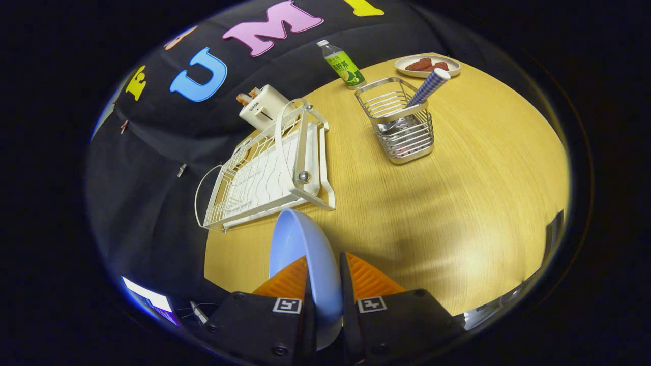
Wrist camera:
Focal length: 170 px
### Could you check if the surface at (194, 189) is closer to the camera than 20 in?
Nope

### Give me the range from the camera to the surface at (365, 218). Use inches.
8.5 in

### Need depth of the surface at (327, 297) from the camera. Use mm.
77 mm

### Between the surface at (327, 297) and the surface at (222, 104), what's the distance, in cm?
92.8 cm

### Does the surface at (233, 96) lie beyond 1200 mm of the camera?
Nope

